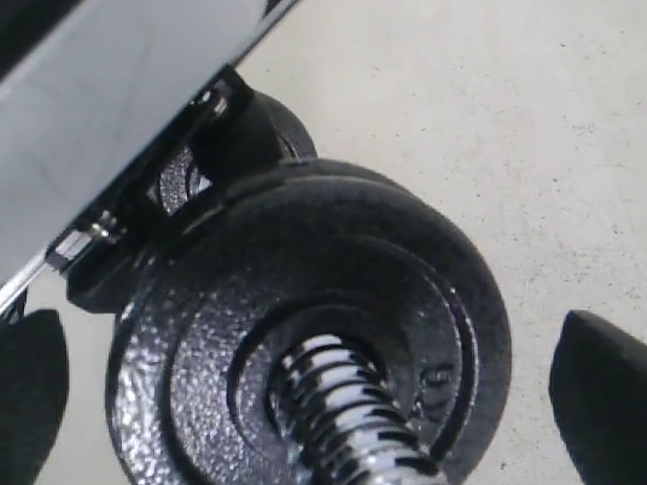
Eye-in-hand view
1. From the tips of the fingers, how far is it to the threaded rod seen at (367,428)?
~1.3 inches.
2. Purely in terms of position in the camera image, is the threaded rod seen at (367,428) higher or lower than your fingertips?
Lower.
